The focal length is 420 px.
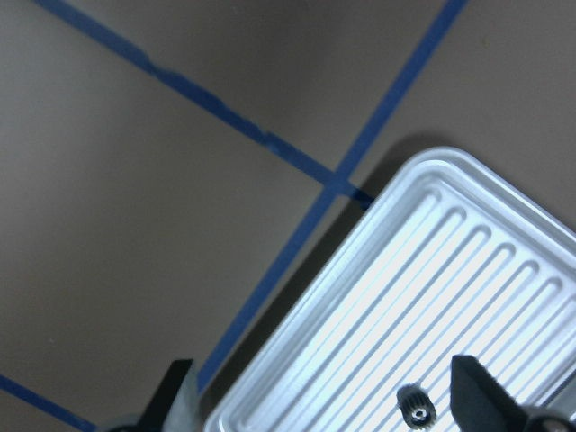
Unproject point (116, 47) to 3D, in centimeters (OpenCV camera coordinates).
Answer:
(-9.9, -9.7, 23.9)

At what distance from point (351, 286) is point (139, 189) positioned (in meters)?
0.14

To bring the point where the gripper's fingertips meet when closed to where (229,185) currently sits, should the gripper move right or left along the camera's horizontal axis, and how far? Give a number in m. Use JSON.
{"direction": "left", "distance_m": 0.048}

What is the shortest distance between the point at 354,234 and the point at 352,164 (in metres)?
0.04

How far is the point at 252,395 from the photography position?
0.935 feet

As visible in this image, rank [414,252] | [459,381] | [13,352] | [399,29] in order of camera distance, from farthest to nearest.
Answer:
[13,352] > [414,252] > [399,29] > [459,381]

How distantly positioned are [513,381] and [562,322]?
0.165ft

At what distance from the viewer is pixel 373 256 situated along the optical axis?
0.26m

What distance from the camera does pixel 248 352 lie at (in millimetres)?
281

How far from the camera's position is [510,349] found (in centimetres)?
27.4

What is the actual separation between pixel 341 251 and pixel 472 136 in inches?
4.05

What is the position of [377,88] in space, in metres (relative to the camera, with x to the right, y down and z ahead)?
(0.051, -0.074, 0.242)

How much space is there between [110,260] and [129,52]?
12.8 cm

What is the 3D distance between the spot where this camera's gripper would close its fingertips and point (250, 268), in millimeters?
116

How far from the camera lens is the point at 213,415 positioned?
0.943ft

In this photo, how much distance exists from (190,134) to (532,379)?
10.76 inches

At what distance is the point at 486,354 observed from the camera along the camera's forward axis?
0.28m

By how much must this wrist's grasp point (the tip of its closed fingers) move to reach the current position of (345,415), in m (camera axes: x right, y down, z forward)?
(0.026, 0.079, 0.127)

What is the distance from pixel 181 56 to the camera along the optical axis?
23.9cm

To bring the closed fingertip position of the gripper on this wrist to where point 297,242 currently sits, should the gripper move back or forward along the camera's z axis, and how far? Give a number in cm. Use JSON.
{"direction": "forward", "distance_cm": 10.3}

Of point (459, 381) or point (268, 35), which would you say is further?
point (268, 35)

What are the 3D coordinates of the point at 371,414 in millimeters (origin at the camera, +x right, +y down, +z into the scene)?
(56, 136, 286)

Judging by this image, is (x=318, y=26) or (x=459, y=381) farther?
(x=318, y=26)

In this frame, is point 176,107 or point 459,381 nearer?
point 459,381

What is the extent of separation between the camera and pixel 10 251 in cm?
26.8

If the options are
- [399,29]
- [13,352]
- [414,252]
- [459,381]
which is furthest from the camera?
[13,352]

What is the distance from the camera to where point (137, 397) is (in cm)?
29.1
